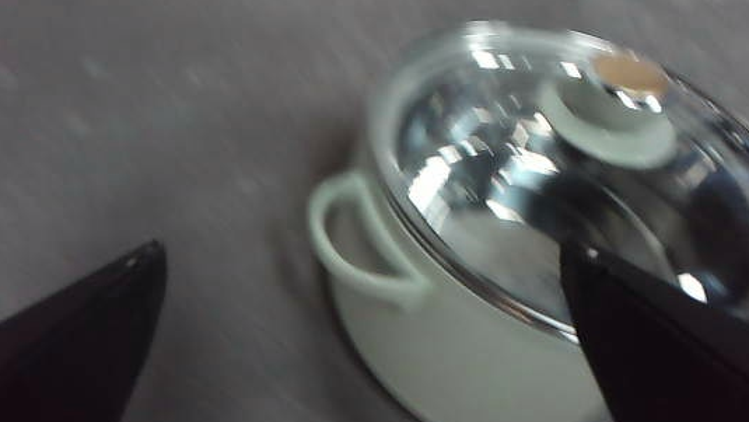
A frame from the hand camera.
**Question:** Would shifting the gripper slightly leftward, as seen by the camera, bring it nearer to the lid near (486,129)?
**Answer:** No.

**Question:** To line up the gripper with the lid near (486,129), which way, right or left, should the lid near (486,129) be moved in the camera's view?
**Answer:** Left.

